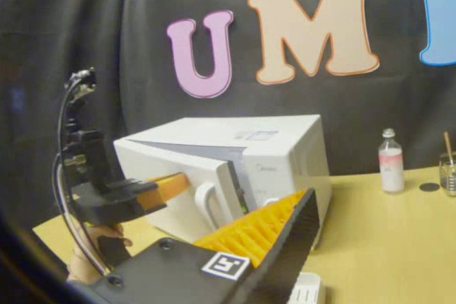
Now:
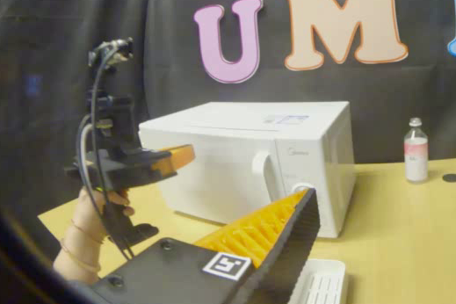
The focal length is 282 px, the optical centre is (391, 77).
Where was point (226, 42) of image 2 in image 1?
[198, 57]
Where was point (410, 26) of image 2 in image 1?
[381, 36]
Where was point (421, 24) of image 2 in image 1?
[392, 33]
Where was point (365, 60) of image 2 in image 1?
[336, 72]
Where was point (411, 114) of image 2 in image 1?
[384, 125]
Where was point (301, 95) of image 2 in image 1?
[273, 109]
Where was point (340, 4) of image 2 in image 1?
[310, 16]
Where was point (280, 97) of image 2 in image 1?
[252, 112]
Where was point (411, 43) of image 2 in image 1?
[382, 53]
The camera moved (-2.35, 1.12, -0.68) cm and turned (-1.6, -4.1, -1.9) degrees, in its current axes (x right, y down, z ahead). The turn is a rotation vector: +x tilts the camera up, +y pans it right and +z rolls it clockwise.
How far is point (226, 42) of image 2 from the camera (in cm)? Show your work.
In image 1: (198, 57)
Lens distortion: too large to triangulate
Estimated depth: about 79.7 cm
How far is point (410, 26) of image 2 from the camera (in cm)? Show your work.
In image 1: (381, 36)
Lens distortion: too large to triangulate
Estimated depth: about 77.7 cm
